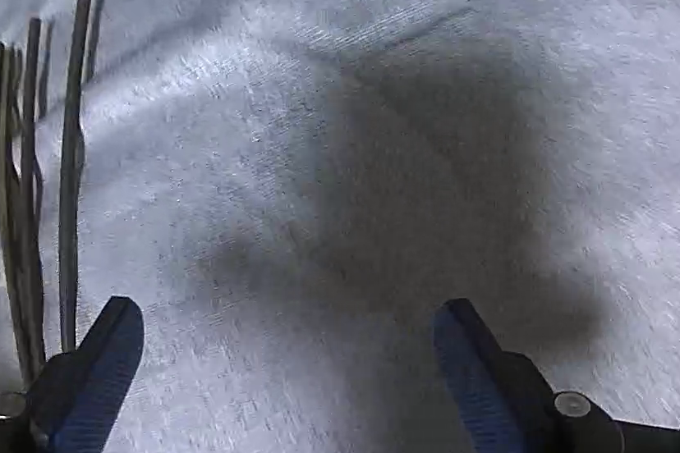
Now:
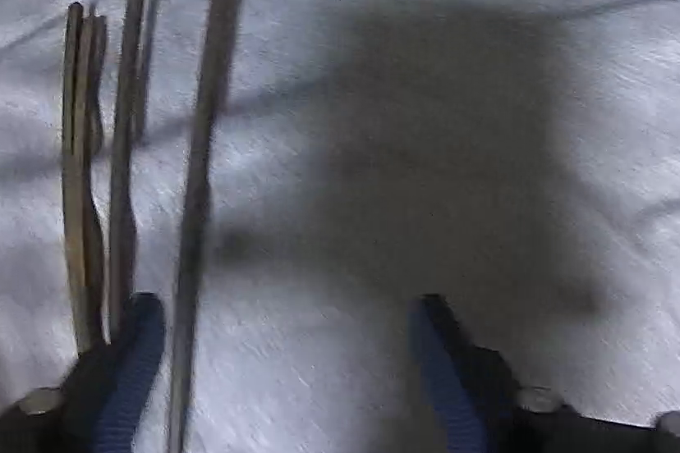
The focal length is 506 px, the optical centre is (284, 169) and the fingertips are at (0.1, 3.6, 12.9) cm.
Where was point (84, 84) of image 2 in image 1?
[5, 98]
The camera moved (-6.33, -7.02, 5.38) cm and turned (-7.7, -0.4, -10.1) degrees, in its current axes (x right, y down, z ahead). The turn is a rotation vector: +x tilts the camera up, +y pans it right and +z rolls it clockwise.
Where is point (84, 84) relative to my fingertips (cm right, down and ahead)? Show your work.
In image 1: (5, 98)
Lens distortion: too large to triangulate
Depth ≈ 20.0 cm
Right of the camera ≈ -8.5 cm
Down from the camera ≈ -3.6 cm
Offset = (right, down, depth) - fingertips = (-8.5, -3.6, 20.0) - (0.1, 3.6, 12.9) = (-8.6, -7.2, 7.1) cm
Would the fingertips close on that exact spot? no
